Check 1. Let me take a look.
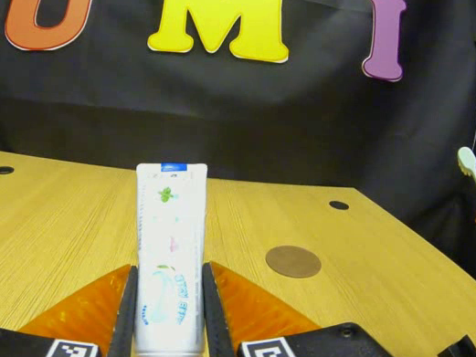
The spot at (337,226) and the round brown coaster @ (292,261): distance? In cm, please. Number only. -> 18.2
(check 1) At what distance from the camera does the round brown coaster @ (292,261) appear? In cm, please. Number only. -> 42.9
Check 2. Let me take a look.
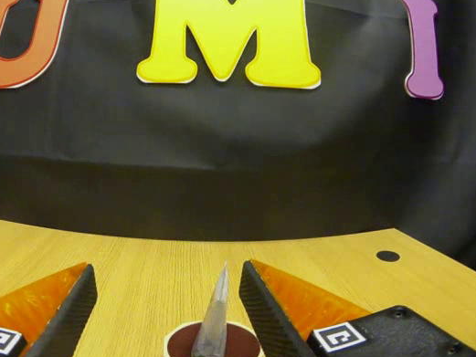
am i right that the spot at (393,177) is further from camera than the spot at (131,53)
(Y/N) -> Y
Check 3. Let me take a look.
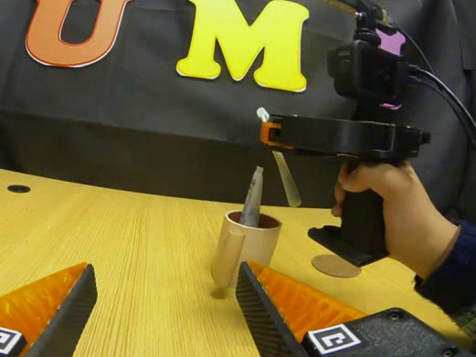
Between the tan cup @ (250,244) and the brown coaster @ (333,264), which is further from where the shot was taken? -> brown coaster
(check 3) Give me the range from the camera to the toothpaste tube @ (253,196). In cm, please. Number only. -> 34.9
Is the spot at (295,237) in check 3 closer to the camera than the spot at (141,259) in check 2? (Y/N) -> N
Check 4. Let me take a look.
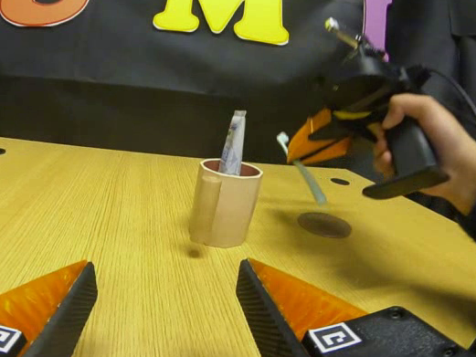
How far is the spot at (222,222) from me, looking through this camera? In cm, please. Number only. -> 31.0
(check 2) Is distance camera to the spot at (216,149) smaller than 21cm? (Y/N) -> N
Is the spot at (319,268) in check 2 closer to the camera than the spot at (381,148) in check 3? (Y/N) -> N
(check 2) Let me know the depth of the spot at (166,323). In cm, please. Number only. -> 30.2
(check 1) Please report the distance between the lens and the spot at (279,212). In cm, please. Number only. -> 59.9
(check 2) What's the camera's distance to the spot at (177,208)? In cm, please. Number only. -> 52.2
